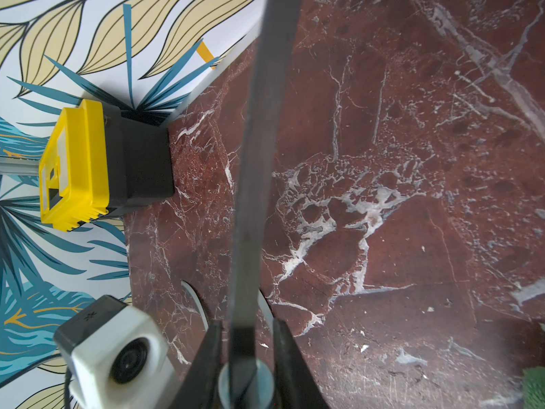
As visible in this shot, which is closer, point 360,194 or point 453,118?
point 453,118

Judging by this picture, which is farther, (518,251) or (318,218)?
(318,218)

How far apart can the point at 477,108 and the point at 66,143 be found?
20.17 inches

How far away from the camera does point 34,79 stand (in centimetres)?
33.0

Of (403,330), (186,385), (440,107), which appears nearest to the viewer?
(186,385)

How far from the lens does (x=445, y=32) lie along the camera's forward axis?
215 mm

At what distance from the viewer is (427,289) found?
0.228m

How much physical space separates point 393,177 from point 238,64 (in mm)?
272

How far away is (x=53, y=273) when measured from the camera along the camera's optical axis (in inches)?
20.81

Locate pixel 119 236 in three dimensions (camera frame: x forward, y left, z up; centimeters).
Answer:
(67.3, 48.5, -9.3)

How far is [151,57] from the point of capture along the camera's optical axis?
35.5 cm

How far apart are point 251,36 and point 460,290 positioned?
1.281 ft

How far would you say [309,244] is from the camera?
0.963 feet

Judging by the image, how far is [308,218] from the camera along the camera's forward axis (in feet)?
0.962

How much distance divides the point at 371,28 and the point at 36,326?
0.827 m

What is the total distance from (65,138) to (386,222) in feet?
1.546

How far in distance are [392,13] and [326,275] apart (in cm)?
26.2

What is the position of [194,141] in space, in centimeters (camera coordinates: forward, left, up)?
(42.2, 15.1, 11.3)

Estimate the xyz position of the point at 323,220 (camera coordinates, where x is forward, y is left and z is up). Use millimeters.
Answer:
(282, -58, -17)

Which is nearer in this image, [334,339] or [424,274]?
[424,274]

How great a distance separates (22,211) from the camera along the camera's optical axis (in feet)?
1.661

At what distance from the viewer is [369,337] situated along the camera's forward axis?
0.843ft

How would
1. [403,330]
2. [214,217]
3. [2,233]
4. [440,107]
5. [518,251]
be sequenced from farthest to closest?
[2,233]
[214,217]
[403,330]
[440,107]
[518,251]
